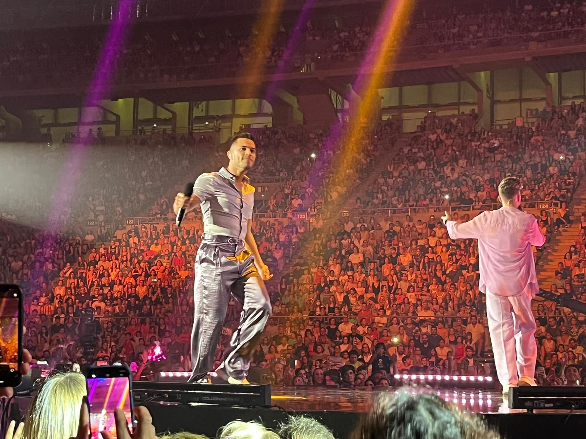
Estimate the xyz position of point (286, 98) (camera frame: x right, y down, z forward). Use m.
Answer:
(-0.12, -2.18, 12.69)

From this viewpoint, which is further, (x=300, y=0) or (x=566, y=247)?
(x=300, y=0)

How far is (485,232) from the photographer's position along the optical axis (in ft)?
20.4

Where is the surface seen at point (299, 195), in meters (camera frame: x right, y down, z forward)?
(0.09, -0.38, 10.97)

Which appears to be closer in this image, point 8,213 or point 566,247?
point 566,247

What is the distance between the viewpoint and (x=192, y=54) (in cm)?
1321

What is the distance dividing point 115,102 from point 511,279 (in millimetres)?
10011

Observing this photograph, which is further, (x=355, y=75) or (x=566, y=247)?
(x=355, y=75)

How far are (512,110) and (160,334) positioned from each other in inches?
271

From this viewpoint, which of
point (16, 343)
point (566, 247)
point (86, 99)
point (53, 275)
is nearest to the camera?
point (16, 343)

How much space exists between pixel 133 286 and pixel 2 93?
5.38 m

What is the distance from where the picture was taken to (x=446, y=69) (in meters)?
11.7

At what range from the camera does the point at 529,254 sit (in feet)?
20.3

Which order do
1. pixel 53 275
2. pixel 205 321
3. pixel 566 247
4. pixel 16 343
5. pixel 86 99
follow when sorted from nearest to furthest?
1. pixel 16 343
2. pixel 205 321
3. pixel 566 247
4. pixel 53 275
5. pixel 86 99

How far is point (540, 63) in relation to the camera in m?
11.2

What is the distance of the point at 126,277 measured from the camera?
1110 cm

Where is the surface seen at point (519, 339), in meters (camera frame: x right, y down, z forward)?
(1.86, 0.98, 5.79)

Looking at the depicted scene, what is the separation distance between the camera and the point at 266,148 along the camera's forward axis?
39.0 ft

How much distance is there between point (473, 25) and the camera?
1156cm

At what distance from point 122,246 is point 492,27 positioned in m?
6.93

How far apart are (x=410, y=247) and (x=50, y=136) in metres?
8.07

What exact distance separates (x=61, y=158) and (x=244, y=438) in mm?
12723

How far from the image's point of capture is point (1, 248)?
11984mm
